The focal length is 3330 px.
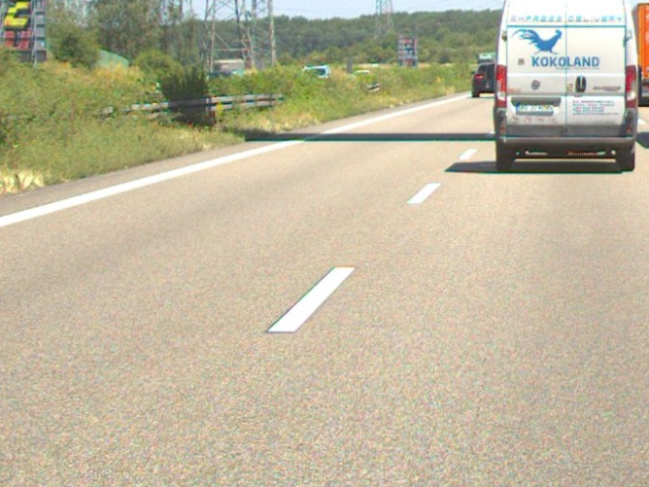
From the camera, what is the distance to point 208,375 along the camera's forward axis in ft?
54.1

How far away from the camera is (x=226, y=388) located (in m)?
15.8

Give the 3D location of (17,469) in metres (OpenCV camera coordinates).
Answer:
(-1.16, 0.84, 12.73)

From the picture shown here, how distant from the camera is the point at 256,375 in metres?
16.5

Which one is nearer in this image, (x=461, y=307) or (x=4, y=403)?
(x=4, y=403)

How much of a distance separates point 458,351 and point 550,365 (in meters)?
0.94

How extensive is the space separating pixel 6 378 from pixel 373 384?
182 centimetres

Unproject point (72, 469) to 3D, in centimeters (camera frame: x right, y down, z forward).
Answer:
(-95, 84, 1273)

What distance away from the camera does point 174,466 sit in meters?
12.8

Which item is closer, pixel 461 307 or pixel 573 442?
pixel 573 442

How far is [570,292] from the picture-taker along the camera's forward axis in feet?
73.1

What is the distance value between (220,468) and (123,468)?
375 mm

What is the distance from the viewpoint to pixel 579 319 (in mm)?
19747

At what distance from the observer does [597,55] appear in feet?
149

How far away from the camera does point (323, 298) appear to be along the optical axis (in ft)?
70.8

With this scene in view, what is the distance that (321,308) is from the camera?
801 inches

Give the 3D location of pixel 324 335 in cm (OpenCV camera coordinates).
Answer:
(0, 52, 1884)

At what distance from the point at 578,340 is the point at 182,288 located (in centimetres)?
466

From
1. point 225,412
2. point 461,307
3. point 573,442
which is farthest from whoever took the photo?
point 461,307

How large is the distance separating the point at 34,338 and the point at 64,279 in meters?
4.94

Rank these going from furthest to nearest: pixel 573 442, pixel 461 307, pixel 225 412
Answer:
pixel 461 307 → pixel 225 412 → pixel 573 442

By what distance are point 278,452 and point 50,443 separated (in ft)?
3.29
